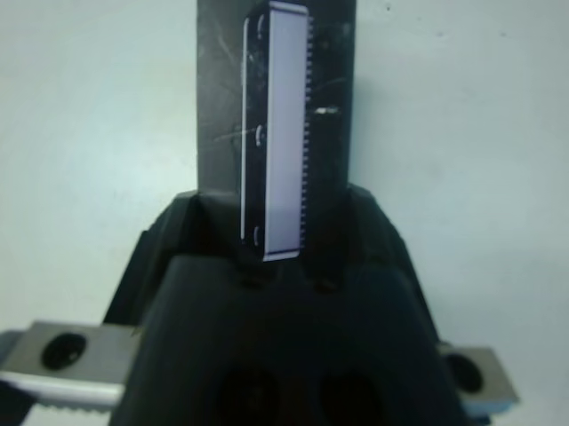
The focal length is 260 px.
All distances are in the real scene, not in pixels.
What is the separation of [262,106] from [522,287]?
0.542 feet

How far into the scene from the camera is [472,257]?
140mm

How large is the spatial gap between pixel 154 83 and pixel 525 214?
0.724 ft

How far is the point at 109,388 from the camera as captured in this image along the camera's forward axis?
0.148 ft

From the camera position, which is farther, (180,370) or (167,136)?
(167,136)

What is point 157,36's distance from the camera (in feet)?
0.507

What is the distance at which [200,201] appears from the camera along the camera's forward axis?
0.100 m

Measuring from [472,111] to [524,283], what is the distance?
0.098 m

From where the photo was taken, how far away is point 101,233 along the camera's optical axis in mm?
147

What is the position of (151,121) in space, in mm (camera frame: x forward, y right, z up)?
(151, -68, 54)

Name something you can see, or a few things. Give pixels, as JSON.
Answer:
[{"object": "glossy window strip", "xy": [277, 133]}]

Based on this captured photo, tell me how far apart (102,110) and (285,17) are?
0.125 meters

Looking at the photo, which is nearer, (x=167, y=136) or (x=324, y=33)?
(x=324, y=33)

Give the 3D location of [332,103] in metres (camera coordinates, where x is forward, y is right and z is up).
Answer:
(0.088, 0.021, 0.037)

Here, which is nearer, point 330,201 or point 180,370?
point 180,370

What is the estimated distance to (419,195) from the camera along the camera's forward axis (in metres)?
0.143

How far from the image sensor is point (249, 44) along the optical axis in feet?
0.273

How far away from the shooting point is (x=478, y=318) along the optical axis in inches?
5.40
